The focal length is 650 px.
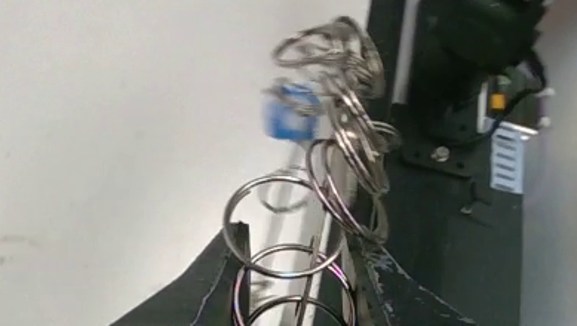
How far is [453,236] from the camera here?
20.93 inches

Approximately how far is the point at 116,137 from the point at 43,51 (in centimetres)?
10.3

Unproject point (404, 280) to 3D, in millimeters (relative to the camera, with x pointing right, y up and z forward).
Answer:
(19, -19, 105)

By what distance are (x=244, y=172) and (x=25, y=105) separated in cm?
18.3

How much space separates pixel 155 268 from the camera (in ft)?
1.575

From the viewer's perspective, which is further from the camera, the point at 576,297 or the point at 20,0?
the point at 20,0

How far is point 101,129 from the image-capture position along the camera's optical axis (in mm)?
524

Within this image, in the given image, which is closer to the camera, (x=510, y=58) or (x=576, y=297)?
(x=510, y=58)

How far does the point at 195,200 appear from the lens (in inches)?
20.04

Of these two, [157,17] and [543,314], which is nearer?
[543,314]

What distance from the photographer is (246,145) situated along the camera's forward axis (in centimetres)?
53.9

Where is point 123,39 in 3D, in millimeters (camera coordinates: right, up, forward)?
(-144, 108, 568)

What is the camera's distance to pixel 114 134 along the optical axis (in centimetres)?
52.4

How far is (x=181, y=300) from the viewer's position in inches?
3.83

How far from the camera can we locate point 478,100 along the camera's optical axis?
0.591 metres

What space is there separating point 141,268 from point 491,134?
327 millimetres

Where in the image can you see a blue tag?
(287, 110)

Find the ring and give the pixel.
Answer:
(295, 316)

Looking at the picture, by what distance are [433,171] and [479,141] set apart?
5.5cm
